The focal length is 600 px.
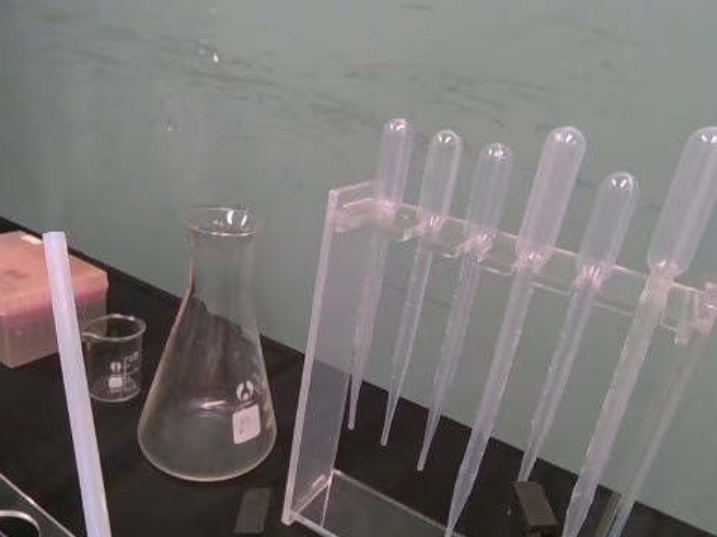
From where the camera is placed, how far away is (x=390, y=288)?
744mm

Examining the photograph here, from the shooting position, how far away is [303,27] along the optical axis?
0.729 meters

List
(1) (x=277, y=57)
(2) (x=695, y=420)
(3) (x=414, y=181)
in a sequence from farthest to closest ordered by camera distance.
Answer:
(1) (x=277, y=57) → (3) (x=414, y=181) → (2) (x=695, y=420)

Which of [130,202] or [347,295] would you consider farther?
[130,202]

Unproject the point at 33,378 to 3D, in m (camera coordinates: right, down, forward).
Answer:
(-0.228, 0.078, 0.411)

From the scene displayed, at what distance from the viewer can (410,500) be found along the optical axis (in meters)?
0.354

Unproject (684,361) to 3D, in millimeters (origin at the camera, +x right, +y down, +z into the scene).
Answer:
(120, 35, 216)

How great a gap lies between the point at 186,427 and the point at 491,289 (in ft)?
1.387

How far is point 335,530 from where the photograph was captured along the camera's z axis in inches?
12.58

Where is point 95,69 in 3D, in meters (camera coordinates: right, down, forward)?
(-0.412, -0.311, 0.939)

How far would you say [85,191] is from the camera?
3.385 ft

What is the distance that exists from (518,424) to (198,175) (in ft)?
1.858

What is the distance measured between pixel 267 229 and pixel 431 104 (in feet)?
0.974

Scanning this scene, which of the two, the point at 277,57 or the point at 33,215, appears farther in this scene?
the point at 33,215

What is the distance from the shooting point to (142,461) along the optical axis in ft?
1.148

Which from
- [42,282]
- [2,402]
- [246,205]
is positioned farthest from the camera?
[246,205]

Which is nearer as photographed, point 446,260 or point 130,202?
point 446,260

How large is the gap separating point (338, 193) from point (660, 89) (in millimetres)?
426

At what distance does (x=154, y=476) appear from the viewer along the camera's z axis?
0.340 metres

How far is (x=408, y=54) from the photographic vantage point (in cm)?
66.8

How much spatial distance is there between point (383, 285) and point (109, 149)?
53.2 centimetres

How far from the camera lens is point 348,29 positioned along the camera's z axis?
698 mm

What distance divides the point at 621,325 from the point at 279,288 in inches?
18.01
